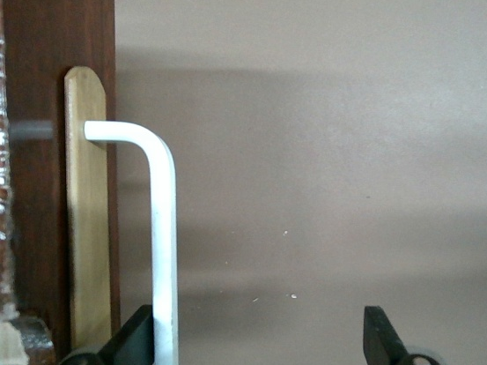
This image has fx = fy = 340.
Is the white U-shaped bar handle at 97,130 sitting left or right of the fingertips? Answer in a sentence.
The white U-shaped bar handle at 97,130 lies to the gripper's left.

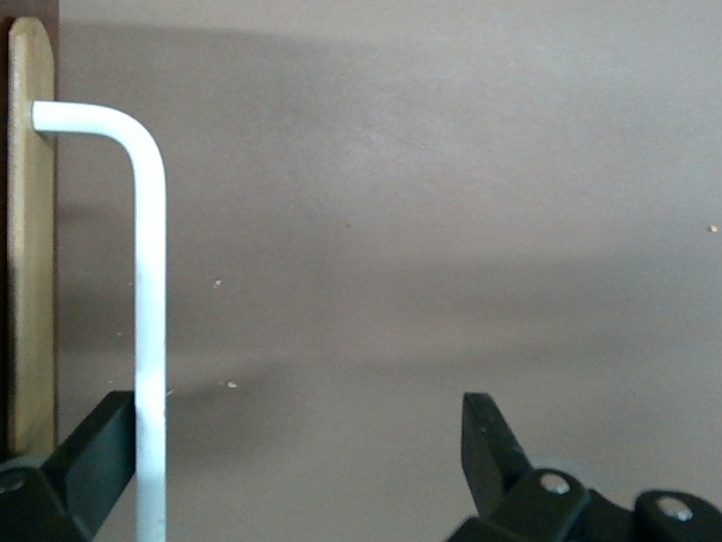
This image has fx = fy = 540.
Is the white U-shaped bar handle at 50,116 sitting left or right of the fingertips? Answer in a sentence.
The white U-shaped bar handle at 50,116 lies to the gripper's left.

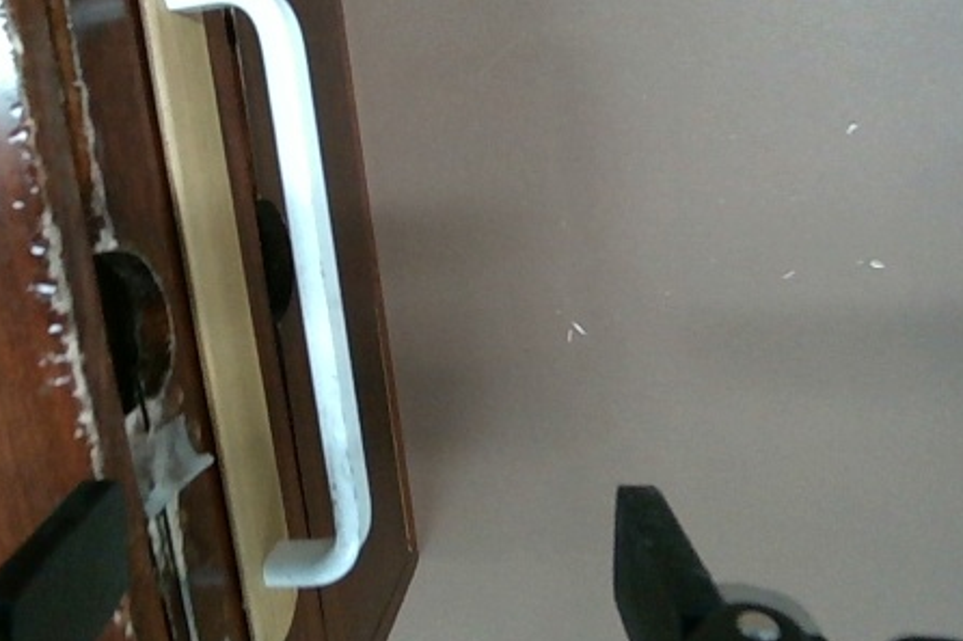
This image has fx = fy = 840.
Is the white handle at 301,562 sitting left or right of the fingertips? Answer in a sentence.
The white handle at 301,562 lies to the gripper's left.

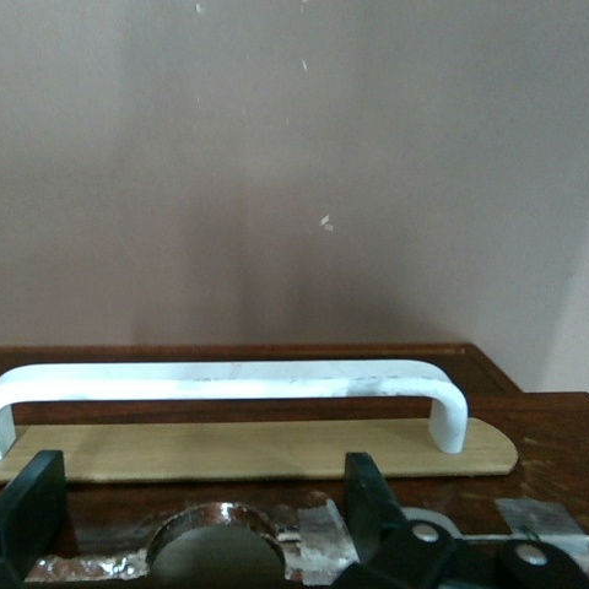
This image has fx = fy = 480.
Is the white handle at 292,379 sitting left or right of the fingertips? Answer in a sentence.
The white handle at 292,379 lies to the gripper's right.

